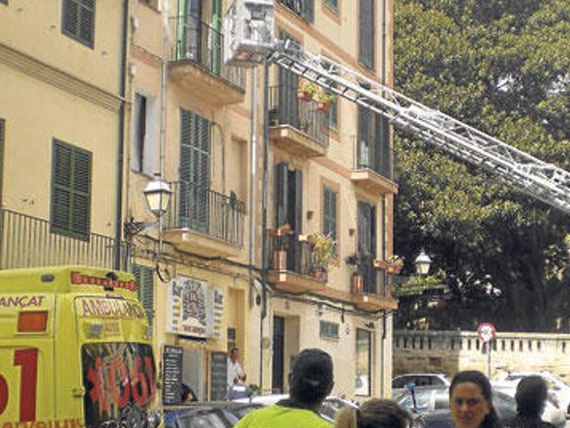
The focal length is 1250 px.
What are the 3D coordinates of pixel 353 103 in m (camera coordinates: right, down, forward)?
(1.66, -2.68, 30.26)

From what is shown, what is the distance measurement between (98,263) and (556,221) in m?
24.9

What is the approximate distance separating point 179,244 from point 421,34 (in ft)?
76.6

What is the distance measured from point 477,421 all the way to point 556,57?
38.5 metres

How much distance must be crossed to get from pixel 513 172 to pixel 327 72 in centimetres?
465

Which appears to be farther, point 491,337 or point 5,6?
point 491,337

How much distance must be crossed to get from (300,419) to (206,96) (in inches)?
757

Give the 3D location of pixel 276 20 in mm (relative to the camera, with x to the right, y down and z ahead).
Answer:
(-195, -4339, 28206)

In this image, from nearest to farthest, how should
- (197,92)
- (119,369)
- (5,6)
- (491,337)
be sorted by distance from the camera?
(119,369), (5,6), (197,92), (491,337)

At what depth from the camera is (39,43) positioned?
67.8ft

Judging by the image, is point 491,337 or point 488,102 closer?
point 491,337

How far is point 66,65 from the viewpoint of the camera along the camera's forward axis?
21.3 metres

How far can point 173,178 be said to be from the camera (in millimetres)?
24117

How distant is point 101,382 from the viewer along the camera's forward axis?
10.3 m

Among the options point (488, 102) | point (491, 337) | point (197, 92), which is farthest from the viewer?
point (488, 102)

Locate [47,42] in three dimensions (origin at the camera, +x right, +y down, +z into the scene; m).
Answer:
(-3.92, -2.84, 20.85)

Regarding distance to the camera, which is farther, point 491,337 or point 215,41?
point 491,337

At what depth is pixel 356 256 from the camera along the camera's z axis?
32179 mm

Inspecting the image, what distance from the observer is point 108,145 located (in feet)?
73.2

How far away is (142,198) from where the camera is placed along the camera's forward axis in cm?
2329

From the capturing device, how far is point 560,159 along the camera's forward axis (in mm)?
42161

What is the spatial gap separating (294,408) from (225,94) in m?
19.2

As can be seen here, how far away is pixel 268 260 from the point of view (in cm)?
2768
